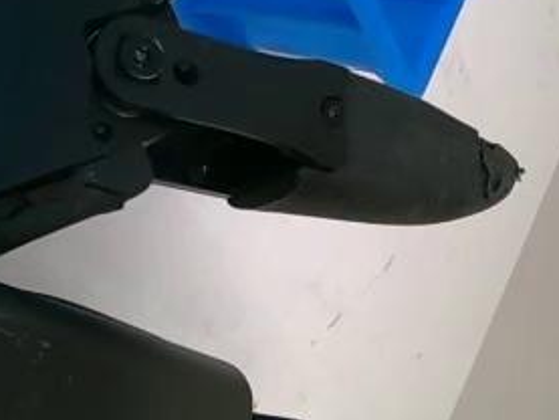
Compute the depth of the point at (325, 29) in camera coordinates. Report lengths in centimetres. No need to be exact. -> 23
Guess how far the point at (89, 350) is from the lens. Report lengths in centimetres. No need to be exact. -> 7
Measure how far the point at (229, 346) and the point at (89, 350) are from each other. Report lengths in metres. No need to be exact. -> 0.25
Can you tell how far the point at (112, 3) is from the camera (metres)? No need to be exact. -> 0.08
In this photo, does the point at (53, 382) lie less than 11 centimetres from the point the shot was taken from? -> yes
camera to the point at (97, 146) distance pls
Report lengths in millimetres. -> 80
